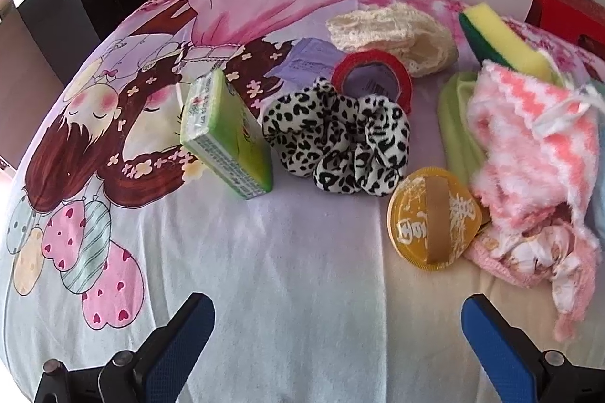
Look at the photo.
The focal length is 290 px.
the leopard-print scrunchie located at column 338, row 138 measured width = 2 inches.
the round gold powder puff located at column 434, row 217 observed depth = 6 inches.
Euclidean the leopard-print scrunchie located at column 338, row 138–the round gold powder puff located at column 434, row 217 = 3 inches.
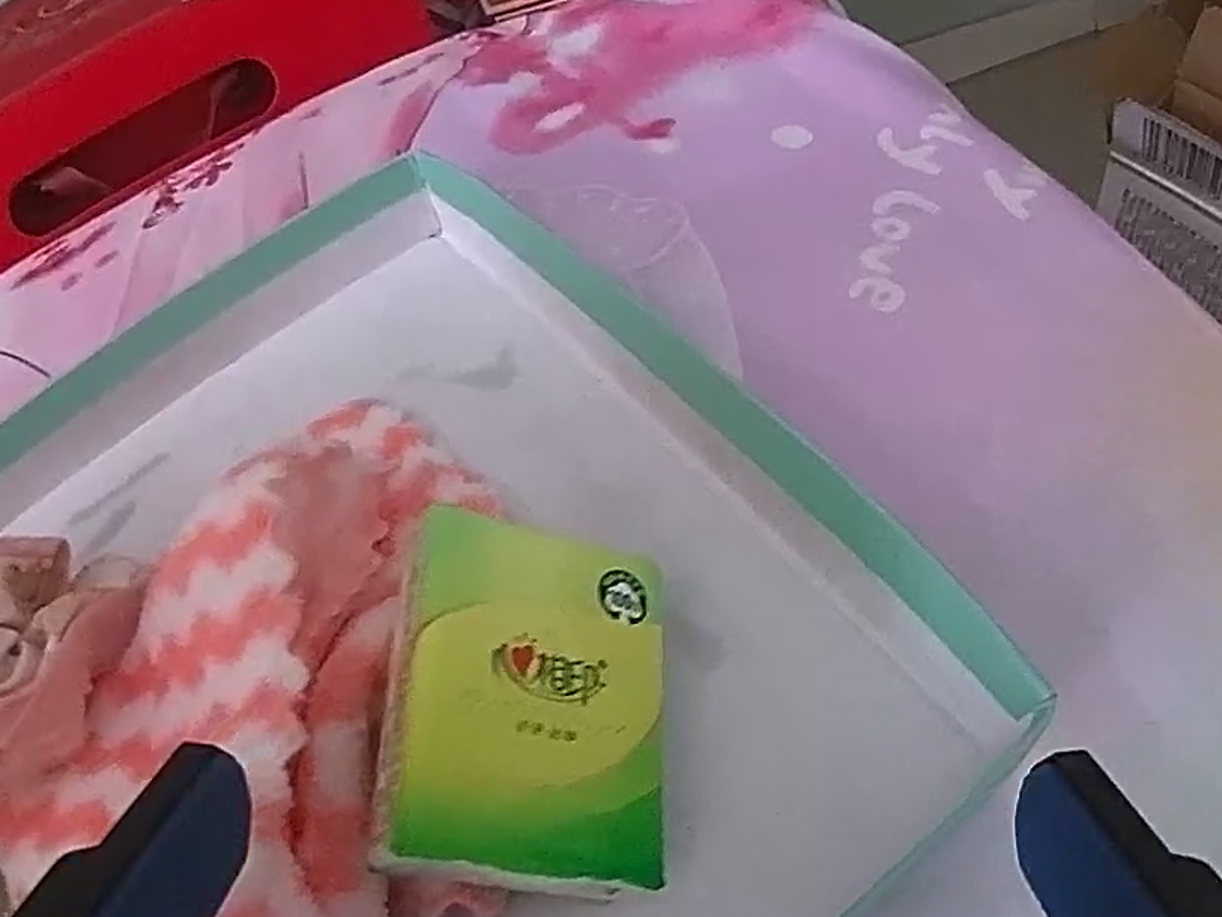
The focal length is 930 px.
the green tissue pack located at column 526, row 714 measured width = 2 inches.
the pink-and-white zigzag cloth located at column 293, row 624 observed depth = 6 inches.
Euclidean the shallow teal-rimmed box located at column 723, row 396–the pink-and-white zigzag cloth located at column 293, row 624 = 4 inches.
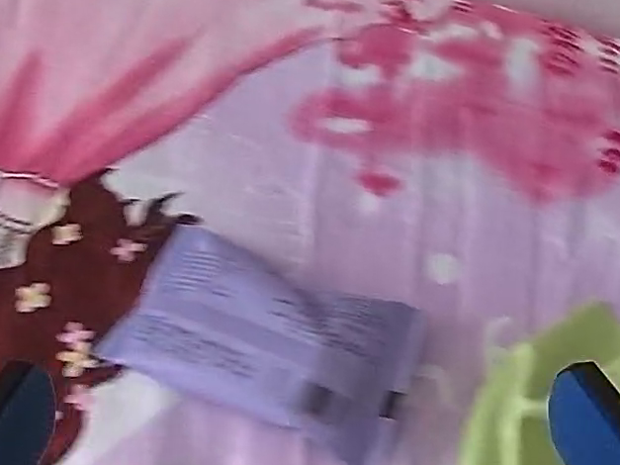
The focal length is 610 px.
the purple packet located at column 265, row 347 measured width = 2 inches.
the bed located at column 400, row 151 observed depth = 11 inches.
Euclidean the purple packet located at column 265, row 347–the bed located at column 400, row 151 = 5 inches.
